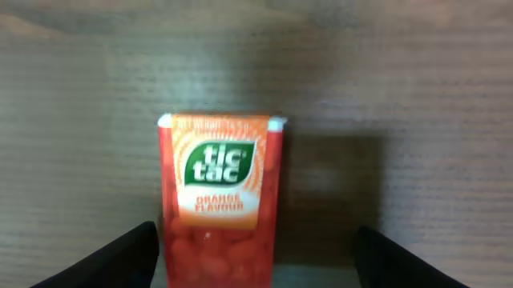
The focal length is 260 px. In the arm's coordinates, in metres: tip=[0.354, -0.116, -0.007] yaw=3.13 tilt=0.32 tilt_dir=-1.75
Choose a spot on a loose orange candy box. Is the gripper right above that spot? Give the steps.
Loose orange candy box: pixel (220, 199)
Where the gripper would land: (251, 240)
Gap right in the image ≈ -0.009 m
Gap up in the image ≈ 0.021 m
Image right, in the arm's axes = (cos(yaw), sin(yaw)) = (cos(3.13), sin(3.13)) = (-1.000, 0.012)
Image up, in the arm's axes = (-sin(yaw), cos(yaw)) = (-0.012, -1.000)
Move = gap right × image right + gap up × image up = -0.009 × (-1.000, 0.012) + 0.021 × (-0.012, -1.000) = (0.009, -0.021) m
New position = tip + move = (0.354, -0.116) + (0.009, -0.021) = (0.363, -0.137) m
Length of the move = √(0.009² + (-0.021)²) = 0.023 m
Lined up (within 0.02 m)? 0.023 ≥ 0.02, so no
